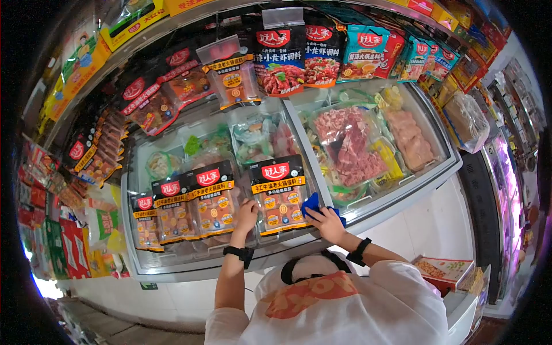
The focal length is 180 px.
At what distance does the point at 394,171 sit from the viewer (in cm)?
75.0

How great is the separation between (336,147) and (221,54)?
661 mm

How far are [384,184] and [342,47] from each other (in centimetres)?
67.8

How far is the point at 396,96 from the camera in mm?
918

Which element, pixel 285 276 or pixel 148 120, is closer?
pixel 285 276

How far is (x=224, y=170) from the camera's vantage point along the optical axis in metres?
0.608

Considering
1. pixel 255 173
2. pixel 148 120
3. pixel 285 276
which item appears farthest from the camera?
pixel 255 173

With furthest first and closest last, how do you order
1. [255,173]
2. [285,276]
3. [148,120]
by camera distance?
[255,173] → [148,120] → [285,276]

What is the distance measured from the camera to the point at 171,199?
1.867 feet

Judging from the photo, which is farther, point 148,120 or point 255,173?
point 255,173

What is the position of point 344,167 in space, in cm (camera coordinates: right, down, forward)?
(28.9, -1.7, 77.6)

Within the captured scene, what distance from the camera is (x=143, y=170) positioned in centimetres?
75.6

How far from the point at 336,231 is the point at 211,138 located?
84.3cm

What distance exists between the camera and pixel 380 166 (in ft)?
2.418

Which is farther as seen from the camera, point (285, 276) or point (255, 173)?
point (255, 173)

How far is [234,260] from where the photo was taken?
40.4 centimetres

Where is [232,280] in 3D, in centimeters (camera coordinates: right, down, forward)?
(-11.9, 26.6, 35.7)

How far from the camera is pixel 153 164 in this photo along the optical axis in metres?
0.810

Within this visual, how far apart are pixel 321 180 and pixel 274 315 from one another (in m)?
0.475

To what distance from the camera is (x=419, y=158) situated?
2.655ft

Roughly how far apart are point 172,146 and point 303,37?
0.822m

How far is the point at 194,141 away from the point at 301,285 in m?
0.929

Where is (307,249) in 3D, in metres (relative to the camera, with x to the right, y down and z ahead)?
(0.090, 0.278, 0.581)
